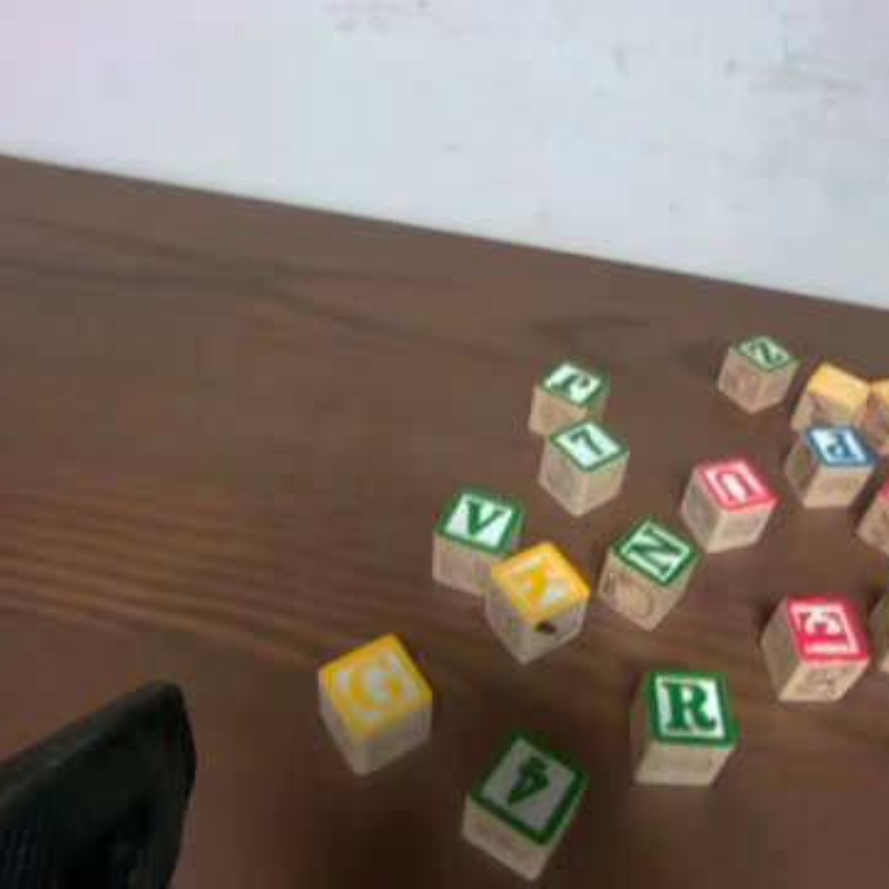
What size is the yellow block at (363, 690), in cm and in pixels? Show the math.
True size ≈ 2.9 cm
Edges: (336, 706), (414, 664)
Size in pixels = √((414 − 336)² + (706 − 664)²) = 89 px
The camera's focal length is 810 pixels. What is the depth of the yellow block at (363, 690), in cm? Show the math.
Distance = focal length × true size / size in pixels = 810 × 2.9 / 89 = 26.4 cm
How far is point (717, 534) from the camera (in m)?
0.374
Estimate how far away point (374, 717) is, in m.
0.268
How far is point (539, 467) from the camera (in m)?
0.409
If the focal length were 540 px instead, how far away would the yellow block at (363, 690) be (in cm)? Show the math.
Distance = focal length × true size / size in pixels = 540 × 2.9 / 89 = 17.6 cm
